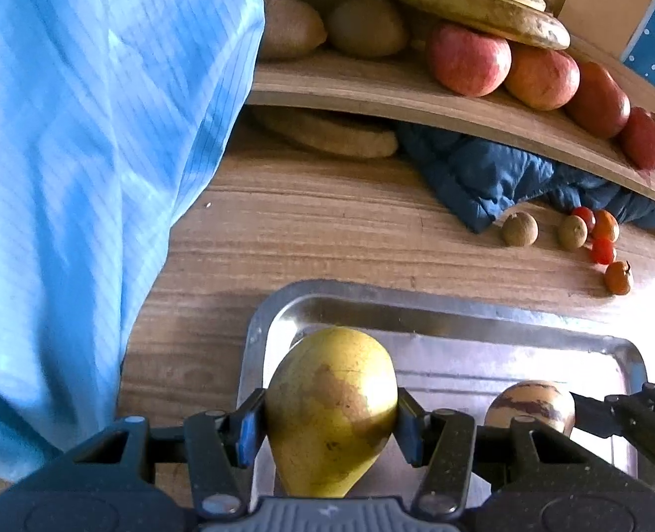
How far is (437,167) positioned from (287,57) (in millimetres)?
138

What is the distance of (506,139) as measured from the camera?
0.789 feet

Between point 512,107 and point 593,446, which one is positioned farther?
point 512,107

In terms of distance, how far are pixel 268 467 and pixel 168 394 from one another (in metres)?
0.07

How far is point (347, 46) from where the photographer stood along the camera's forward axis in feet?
0.79

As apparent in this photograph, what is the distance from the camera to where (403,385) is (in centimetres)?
19.4

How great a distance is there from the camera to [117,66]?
5.87 inches

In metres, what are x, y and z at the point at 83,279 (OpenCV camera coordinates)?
(-0.116, 0.003, 0.148)

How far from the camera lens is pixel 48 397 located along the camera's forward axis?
0.16 meters

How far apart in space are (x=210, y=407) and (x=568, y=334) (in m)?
0.24

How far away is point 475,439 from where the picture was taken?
0.09m

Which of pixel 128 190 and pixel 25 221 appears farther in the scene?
pixel 128 190

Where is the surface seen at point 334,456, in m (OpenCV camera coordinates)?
(0.002, 0.060, 0.106)

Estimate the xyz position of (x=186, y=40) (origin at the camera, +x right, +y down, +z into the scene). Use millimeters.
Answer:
(-77, -128, 167)

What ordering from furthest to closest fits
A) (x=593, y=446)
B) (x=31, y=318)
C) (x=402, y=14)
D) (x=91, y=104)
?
1. (x=402, y=14)
2. (x=593, y=446)
3. (x=31, y=318)
4. (x=91, y=104)

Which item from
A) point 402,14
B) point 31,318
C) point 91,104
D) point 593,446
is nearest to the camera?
point 91,104

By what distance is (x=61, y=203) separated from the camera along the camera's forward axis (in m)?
0.13

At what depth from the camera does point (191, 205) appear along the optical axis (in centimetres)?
24.0

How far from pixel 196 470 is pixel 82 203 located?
0.13 meters

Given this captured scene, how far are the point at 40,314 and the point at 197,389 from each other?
0.10 metres

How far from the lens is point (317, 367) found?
0.12 meters

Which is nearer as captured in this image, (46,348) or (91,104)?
(91,104)

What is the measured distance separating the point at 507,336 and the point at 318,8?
26.8 cm
